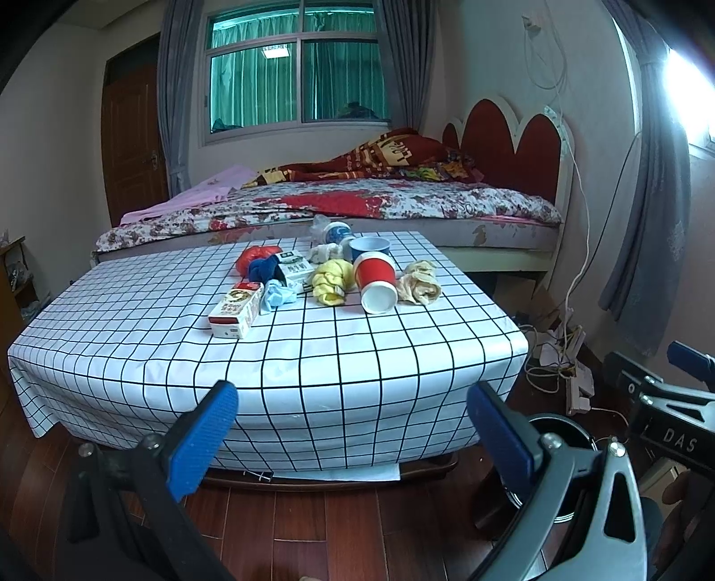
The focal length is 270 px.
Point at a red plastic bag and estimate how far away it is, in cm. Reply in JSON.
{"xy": [251, 253], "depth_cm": 50.7}
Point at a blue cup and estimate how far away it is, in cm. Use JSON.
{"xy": [358, 245], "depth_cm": 54.1}
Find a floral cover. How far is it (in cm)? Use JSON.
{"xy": [353, 198], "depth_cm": 81.9}
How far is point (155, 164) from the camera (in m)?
1.713
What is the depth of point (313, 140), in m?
1.906
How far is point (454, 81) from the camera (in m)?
1.507
